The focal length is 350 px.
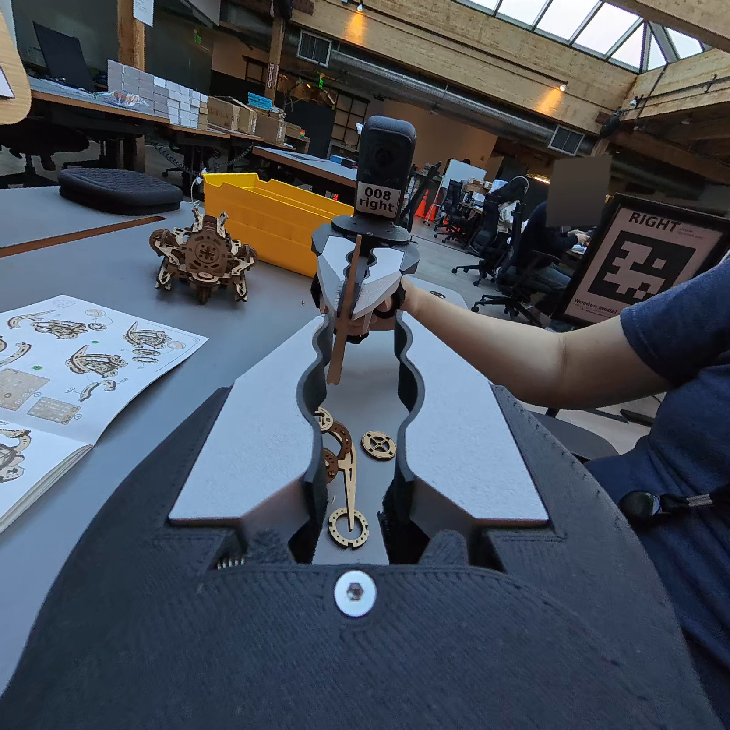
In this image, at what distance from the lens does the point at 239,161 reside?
414.8cm

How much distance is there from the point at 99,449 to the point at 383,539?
181mm

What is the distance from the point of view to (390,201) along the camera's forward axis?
31.7cm

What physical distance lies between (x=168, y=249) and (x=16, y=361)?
218mm

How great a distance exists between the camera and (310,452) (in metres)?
0.077

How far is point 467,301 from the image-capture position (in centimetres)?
356.3

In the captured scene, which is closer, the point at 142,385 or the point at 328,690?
the point at 328,690

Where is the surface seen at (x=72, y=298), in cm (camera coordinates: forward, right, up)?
(33.1, -27.6, 6.4)

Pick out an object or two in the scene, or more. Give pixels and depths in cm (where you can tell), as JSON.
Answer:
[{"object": "ring", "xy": [348, 528]}, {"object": "small gear disc", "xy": [379, 445], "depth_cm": 29.2}, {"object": "long point", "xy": [348, 469], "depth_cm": 22.7}, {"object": "stick", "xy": [342, 328], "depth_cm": 22.2}, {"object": "assembled wooden model", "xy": [202, 257], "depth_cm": 38.4}]

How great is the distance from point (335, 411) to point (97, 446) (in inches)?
6.54

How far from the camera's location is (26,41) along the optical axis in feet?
12.006

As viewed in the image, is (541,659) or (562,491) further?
(562,491)

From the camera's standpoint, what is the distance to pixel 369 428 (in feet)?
1.011

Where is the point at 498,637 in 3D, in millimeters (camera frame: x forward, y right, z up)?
(48, 17, -35)

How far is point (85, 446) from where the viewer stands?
210mm

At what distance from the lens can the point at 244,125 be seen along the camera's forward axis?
166.78 inches

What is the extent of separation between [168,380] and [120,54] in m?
5.006

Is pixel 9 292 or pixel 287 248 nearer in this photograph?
pixel 9 292
